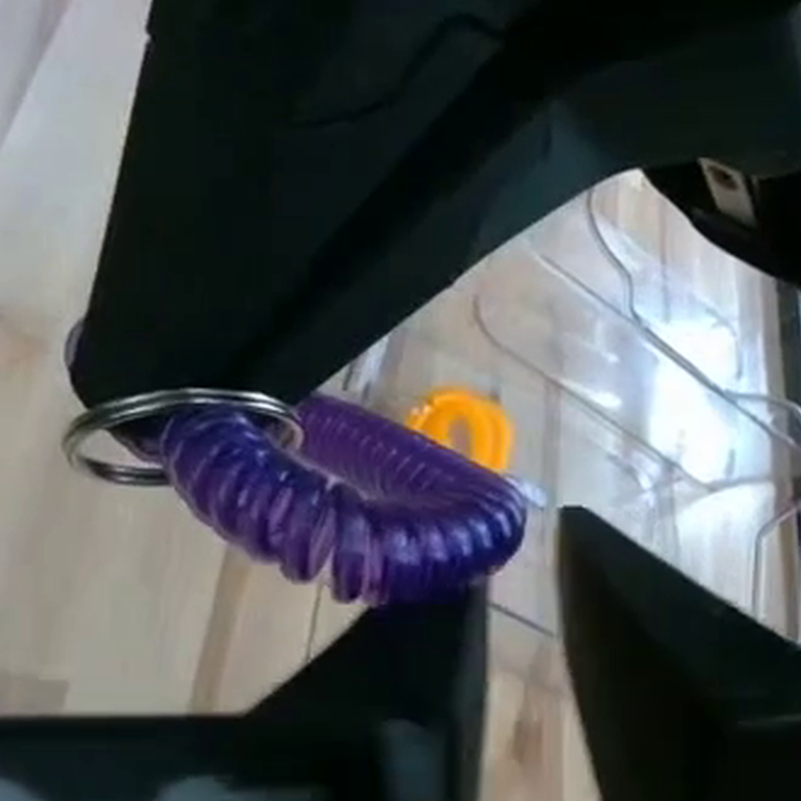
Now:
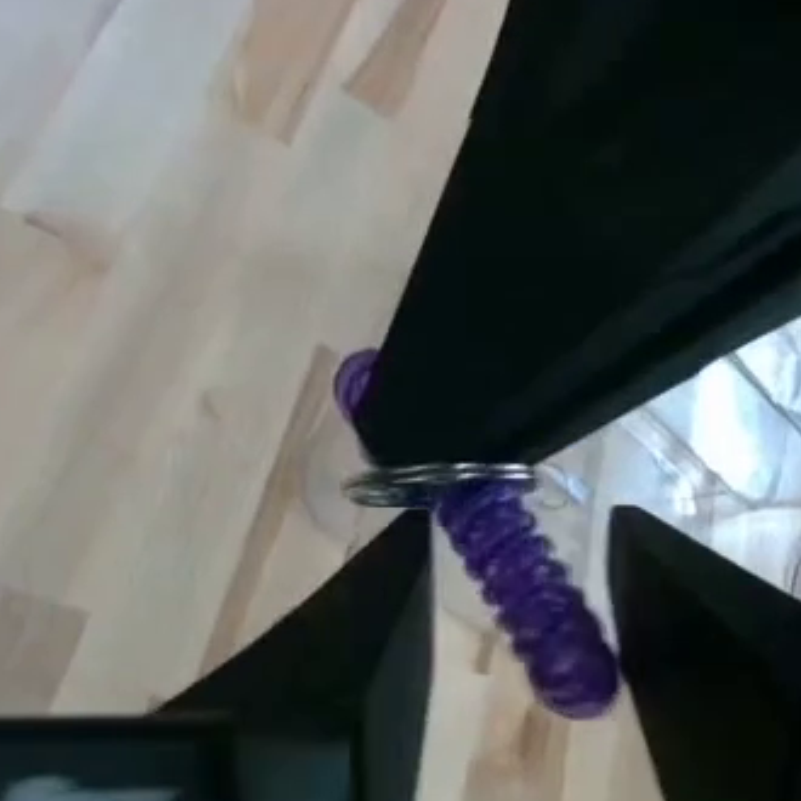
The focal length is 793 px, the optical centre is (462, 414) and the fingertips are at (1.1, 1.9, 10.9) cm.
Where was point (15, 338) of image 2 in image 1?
out of view
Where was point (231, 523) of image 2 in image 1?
[197, 581]
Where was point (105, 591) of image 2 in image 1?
[81, 661]
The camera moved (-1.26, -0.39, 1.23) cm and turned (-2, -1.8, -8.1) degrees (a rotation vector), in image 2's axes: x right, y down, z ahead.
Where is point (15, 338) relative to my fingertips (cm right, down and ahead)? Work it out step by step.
Same point in image 1: out of view, so can't triangulate
Depth ~ 27.9 cm
Right of the camera ~ -15.9 cm
Down from the camera ~ -2.7 cm
From the fingertips = (right, down, depth) - fingertips = (-15.9, -2.7, 27.9) - (1.1, 1.9, 10.9) = (-17.0, -4.6, 17.0) cm
Between the fingers? no
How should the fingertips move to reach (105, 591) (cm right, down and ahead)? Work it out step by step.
Same point in image 1: (81, 661)
Lens distortion: small
Without the rotation = (81, 661) rotated by (2, 1.8, 8.1) degrees = (86, 575)
Disparity in x = 86 - 105 = -19 px
Pixels from centre = 86 - 462 = -376 px
Depth = (focal length * move right - pixels from centre * move ahead) / disparity = (793 * (-1.26) - (-376) * 1.23) / (-19) = (-999.18 - (-462.48)) / (-19) = -536.7 / (-19) = 28.2 cm
Right of the camera = (x - centre x) * depth / focal length = (105 - 462) * 28.2 / 793 = -12.7 cm
Down from the camera = (y - centre y) * depth / focal length = (591 - 414) * 28.2 / 793 = 6.3 cm
From the fingertips = (right, down, depth) - fingertips = (-12.7, 6.3, 28.2) - (1.1, 1.9, 10.9) = (-13.8, 4.4, 17.3) cm
Between the fingers? no
